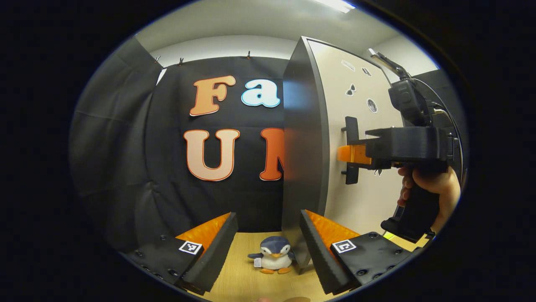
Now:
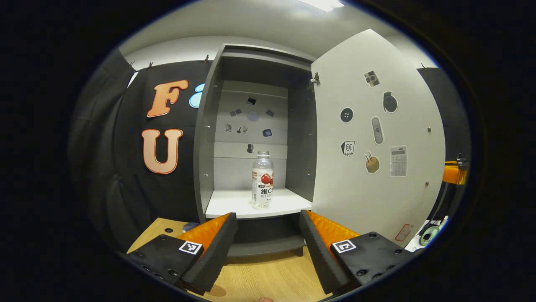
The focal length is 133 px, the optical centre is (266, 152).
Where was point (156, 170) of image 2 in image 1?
[205, 176]
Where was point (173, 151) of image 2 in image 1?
[228, 154]
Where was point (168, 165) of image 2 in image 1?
[221, 171]
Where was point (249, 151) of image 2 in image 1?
hidden
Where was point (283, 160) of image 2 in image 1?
hidden
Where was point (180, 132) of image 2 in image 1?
[236, 133]
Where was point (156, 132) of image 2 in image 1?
[204, 133]
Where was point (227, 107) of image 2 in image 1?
hidden
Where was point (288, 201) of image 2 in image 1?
hidden
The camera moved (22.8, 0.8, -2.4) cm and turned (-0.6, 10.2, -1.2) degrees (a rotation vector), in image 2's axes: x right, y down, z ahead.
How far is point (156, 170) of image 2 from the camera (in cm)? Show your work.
Match in image 1: (205, 176)
Lens distortion: too large to triangulate
Depth ~ 58.8 cm
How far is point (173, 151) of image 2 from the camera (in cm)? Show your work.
Match in image 1: (228, 154)
Lens distortion: too large to triangulate
Depth ~ 61.9 cm
